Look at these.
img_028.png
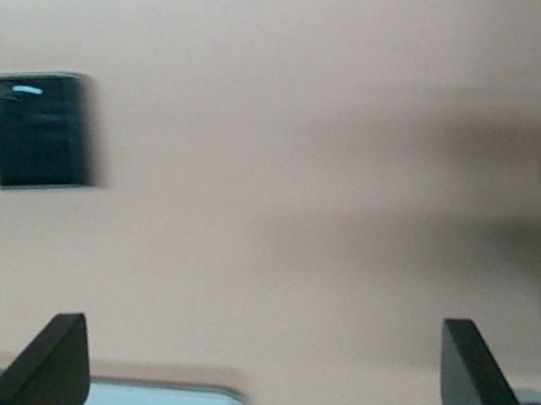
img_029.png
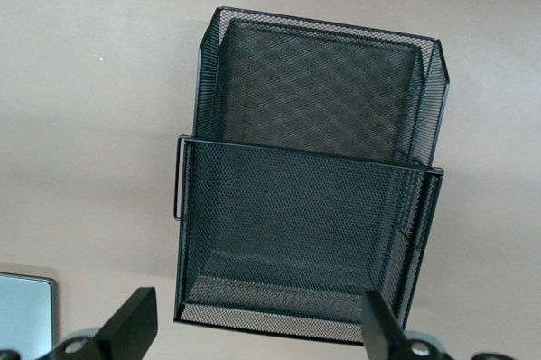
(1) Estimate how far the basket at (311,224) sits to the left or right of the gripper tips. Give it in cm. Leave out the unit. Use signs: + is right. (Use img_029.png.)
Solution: +4.9
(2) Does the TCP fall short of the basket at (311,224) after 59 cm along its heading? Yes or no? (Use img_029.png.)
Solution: no
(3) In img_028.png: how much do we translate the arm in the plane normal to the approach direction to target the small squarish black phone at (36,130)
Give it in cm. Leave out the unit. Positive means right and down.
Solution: (-18.7, -1.5)
